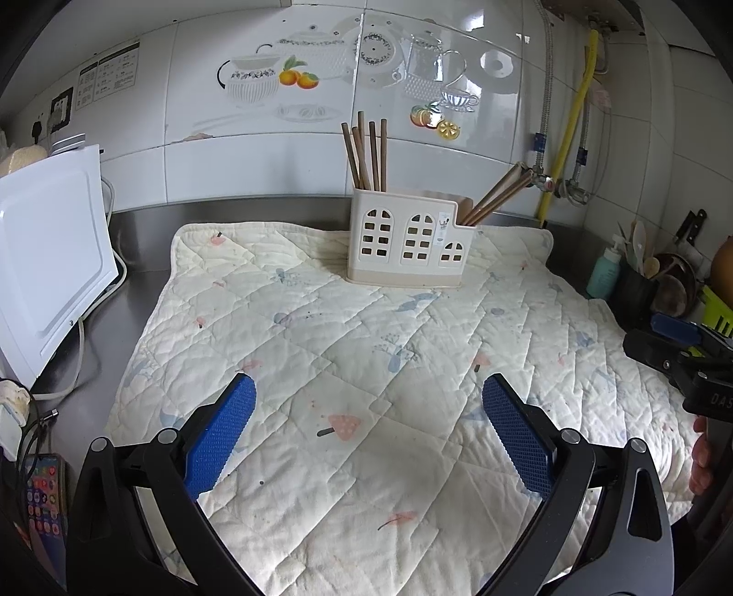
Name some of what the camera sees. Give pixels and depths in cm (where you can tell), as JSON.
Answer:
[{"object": "teal pump bottle", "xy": [605, 268], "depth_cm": 47.4}, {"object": "quilted mat", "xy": [367, 367], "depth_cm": 27.9}, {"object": "phone", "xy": [44, 495]}, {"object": "white appliance", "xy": [51, 257]}, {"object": "white house-shaped utensil holder", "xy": [408, 241], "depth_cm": 40.2}]

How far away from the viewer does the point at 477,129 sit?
17.35 inches

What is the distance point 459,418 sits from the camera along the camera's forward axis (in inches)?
9.10

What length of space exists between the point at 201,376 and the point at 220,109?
40.3 centimetres

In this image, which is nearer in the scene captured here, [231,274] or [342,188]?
[231,274]

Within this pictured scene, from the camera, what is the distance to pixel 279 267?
444mm

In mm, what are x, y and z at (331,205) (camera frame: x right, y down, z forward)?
(-63, -150, 450)

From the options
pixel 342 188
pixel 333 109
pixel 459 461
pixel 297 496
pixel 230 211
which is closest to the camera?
pixel 297 496

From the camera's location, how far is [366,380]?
0.869 feet

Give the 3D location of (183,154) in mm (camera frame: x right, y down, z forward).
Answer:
(-315, -241, 359)

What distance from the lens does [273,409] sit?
22.0 centimetres

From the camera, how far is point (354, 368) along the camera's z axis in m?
0.28

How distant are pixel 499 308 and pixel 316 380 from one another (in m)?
0.30

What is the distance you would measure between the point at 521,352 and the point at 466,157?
1.205 ft

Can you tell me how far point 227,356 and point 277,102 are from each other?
383 millimetres

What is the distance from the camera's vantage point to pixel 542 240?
0.55m

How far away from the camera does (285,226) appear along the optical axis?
1.433 feet

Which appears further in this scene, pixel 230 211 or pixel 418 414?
pixel 230 211
